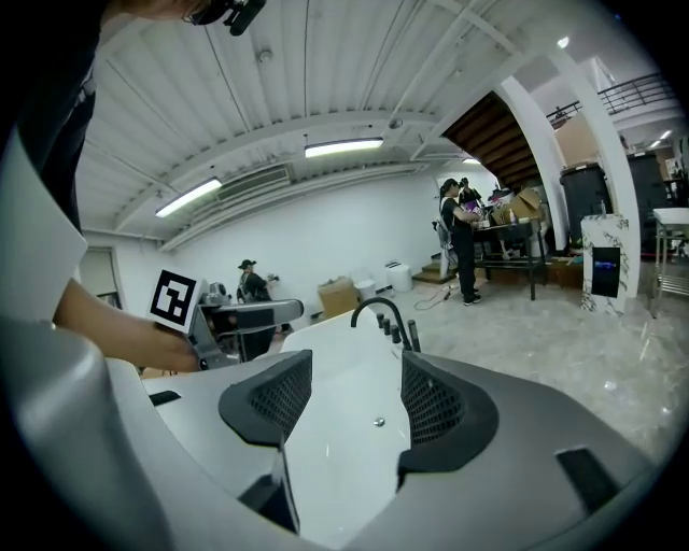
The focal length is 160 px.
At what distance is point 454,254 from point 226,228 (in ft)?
13.61

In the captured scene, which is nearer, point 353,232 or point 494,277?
point 494,277

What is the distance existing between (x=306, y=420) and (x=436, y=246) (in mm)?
4265

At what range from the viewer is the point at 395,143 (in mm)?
2570

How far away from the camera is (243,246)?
117.63 inches

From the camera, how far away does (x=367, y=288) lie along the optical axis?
2944 mm

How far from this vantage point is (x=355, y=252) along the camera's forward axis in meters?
3.46

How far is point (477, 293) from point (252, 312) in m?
2.65

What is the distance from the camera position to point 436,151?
2.92 meters

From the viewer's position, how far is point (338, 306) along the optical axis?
263.6 centimetres

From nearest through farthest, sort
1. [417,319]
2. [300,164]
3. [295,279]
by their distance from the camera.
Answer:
[417,319], [300,164], [295,279]

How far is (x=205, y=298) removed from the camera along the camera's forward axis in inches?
5.97

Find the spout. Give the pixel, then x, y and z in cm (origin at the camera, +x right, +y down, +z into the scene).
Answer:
(385, 301), at (13.7, 10.7, 64.9)

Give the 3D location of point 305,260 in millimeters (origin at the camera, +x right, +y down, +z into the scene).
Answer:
(-964, -303, 3264)

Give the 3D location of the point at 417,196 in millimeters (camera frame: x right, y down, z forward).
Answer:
(1624, -1985, 3681)

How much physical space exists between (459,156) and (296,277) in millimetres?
4826

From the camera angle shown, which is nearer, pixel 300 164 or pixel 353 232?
pixel 300 164

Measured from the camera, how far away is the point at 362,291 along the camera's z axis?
2.92 meters
